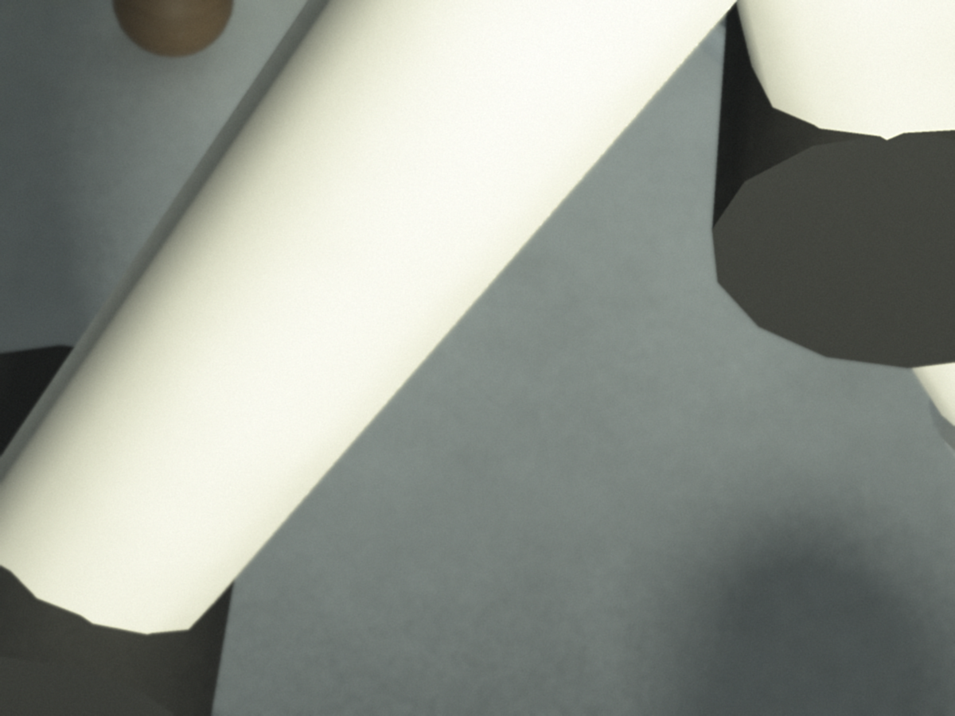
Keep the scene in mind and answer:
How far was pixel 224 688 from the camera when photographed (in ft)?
2.758

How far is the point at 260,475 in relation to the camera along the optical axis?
1.798ft

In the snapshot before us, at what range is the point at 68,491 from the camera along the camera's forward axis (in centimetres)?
57.4

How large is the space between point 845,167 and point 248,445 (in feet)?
0.393

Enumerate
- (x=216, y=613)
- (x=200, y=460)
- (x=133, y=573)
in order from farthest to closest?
1. (x=216, y=613)
2. (x=133, y=573)
3. (x=200, y=460)

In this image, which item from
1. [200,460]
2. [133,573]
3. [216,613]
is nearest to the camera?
[200,460]

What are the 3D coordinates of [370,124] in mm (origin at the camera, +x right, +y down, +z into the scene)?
(-17, -37, 466)

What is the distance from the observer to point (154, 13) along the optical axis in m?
0.939

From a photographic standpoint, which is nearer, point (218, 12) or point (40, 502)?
point (40, 502)

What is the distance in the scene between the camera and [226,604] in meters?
0.639

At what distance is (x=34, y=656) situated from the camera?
592 mm

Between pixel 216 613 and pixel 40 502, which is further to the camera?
pixel 216 613

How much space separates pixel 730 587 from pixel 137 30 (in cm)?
26.3

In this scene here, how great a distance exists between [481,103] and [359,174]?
31mm

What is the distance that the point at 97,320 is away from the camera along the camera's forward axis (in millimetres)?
566

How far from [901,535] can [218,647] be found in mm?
320

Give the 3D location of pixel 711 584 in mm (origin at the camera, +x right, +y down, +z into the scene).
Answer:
(70, 68, 877)

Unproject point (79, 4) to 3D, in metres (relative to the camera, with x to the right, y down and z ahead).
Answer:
(-0.133, -0.118, 0.976)

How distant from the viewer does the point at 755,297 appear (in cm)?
54.8

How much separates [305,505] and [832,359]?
17.6cm

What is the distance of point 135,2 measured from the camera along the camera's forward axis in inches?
37.00

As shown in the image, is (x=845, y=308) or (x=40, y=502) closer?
(x=845, y=308)

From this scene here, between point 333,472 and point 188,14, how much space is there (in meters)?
0.162
